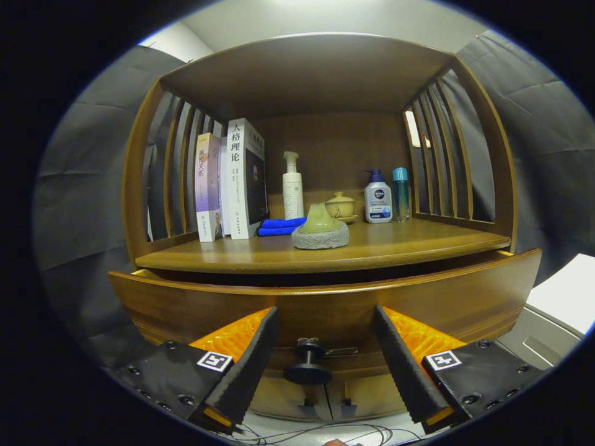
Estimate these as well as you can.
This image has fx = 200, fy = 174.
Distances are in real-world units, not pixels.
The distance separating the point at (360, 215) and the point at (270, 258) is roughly 13.5 inches.
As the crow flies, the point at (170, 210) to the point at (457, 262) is 17.7 inches.
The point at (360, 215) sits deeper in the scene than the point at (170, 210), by 6.7 inches.
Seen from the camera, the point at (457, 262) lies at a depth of 6.7 inches.
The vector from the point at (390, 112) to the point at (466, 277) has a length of 21.9 inches.
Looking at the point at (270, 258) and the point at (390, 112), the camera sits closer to the point at (270, 258).
